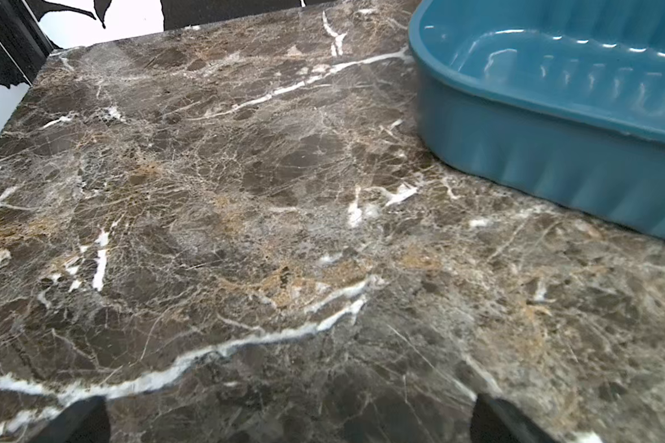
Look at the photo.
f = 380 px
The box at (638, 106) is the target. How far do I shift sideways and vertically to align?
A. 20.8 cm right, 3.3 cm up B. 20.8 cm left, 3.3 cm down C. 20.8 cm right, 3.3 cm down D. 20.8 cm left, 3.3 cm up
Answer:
A
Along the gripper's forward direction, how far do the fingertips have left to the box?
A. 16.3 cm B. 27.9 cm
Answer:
A
